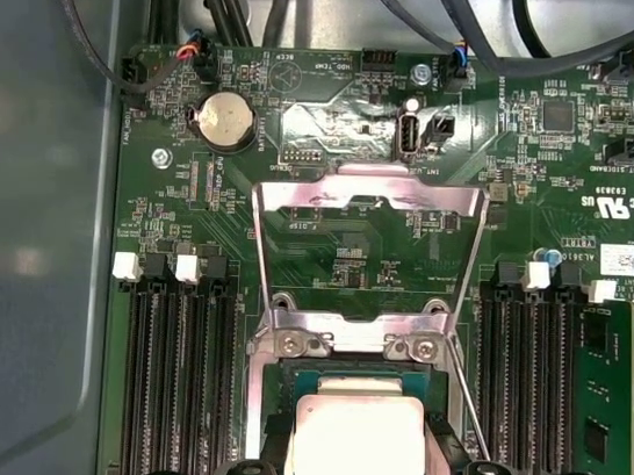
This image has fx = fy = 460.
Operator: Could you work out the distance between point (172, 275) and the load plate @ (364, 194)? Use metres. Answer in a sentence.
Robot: As the crow flies, point (172, 275) to the load plate @ (364, 194) is 0.072 m.
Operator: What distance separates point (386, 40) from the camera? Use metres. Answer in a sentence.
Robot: The distance between the camera and point (386, 40) comes out to 0.186 m.
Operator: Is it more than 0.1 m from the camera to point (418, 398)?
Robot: yep
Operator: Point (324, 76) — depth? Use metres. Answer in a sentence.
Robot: The camera is separated from point (324, 76) by 0.172 m.
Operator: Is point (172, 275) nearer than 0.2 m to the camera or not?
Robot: yep
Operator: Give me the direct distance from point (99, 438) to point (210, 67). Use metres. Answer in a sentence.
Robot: The 3D distance between point (99, 438) and point (210, 67) comes to 0.138 m.
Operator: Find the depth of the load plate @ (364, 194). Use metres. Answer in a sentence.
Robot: From the viewpoint of this photo, the load plate @ (364, 194) is 0.165 m away.
